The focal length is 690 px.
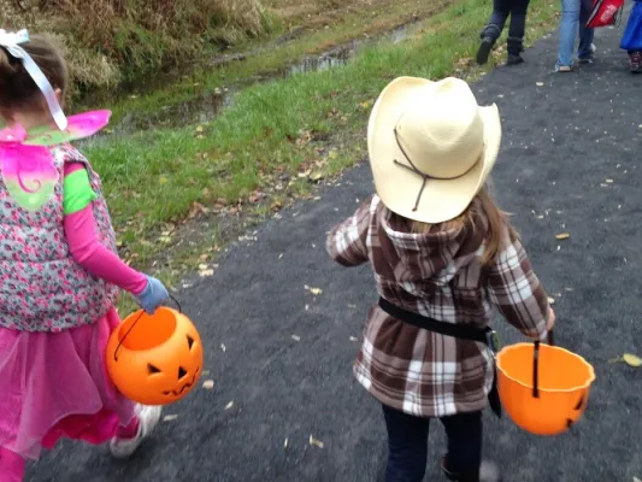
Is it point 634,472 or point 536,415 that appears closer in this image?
point 536,415

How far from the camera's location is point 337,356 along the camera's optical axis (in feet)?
11.7

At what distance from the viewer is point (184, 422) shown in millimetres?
3139

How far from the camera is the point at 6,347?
8.01 feet

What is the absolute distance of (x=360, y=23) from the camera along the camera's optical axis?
17199 millimetres

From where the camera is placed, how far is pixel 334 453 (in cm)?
291

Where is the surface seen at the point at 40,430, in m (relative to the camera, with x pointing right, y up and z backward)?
(-1.00, -0.67, -2.47)

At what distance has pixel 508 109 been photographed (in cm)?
747

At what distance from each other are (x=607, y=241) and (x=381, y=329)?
284cm

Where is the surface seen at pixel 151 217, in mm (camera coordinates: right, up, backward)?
(-1331, 184, -5447)

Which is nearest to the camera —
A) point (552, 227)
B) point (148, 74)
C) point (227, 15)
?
point (552, 227)

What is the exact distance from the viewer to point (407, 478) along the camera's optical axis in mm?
2341

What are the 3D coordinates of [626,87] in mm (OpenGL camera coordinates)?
(3485, 1749, -7891)

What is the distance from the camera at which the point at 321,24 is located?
56.4 feet

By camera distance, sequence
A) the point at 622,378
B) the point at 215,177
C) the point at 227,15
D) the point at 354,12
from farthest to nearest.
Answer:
the point at 354,12 → the point at 227,15 → the point at 215,177 → the point at 622,378

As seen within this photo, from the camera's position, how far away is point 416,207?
195 centimetres

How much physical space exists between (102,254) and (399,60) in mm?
8191

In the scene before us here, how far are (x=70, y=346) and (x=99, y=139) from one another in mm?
6631

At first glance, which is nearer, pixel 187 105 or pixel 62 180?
pixel 62 180

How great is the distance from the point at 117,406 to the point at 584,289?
2626 mm

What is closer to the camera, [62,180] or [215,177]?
[62,180]

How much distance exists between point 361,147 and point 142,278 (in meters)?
4.61

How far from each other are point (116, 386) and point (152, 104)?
27.8 ft
